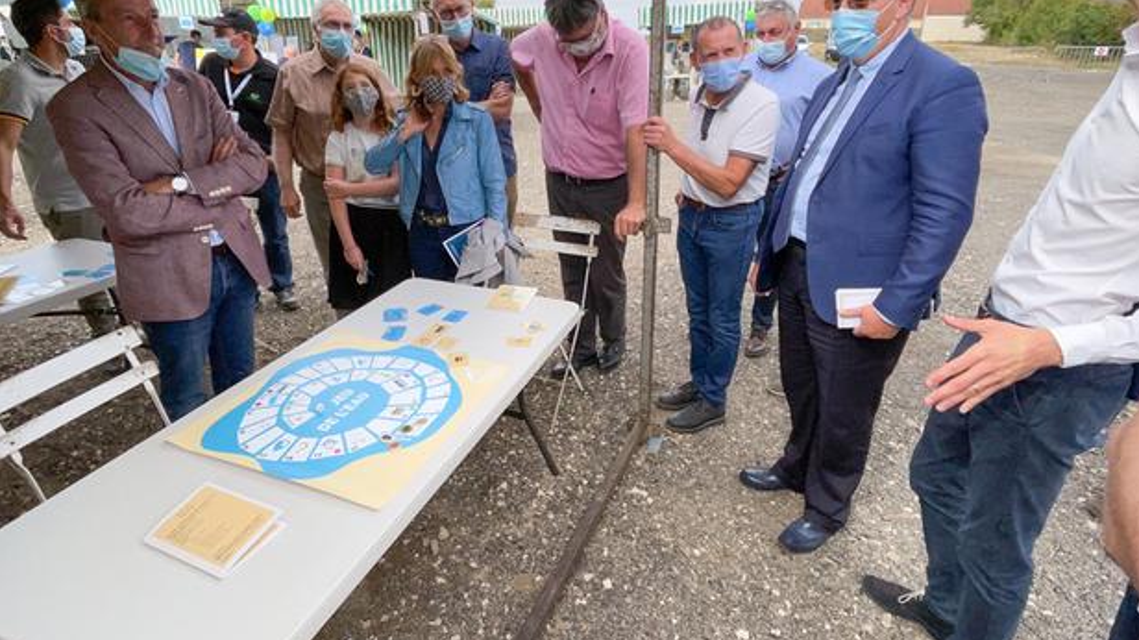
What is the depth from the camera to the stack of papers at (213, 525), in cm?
130.8
